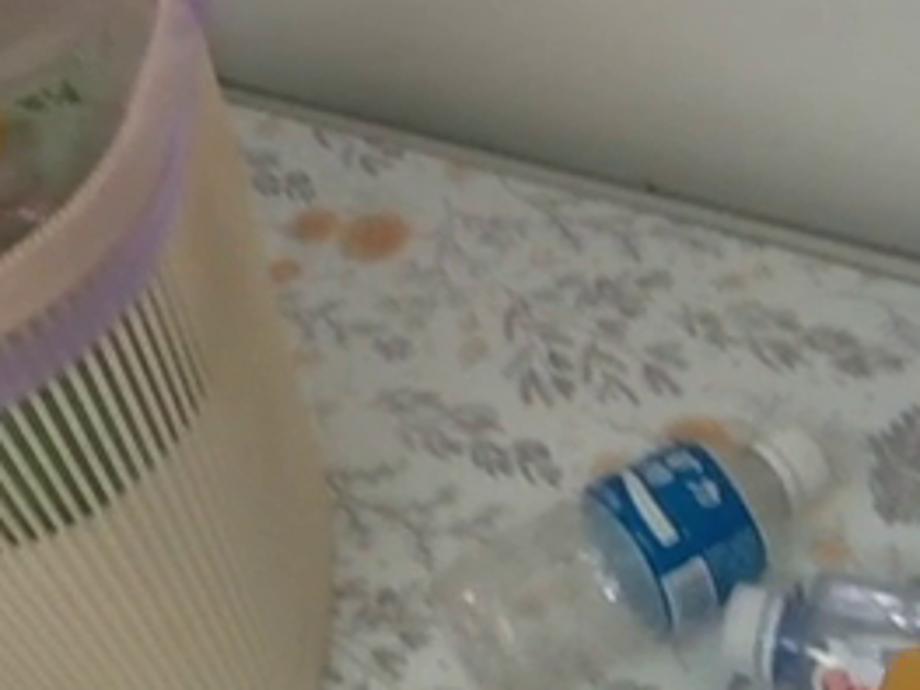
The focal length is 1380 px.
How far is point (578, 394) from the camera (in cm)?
65.0
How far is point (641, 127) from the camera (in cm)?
76.5
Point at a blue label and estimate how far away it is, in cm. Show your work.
Position in the image: (683, 513)
Endpoints: (646, 460), (719, 607)
Apparent span = sqrt((719 - 646)^2 + (607 - 460)^2) = 164 px
True span: about 6.0 cm
Depth = focal length * true span / apparent span = 1380 * 6.0 / 164 = 50.5 cm
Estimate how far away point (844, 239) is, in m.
0.724
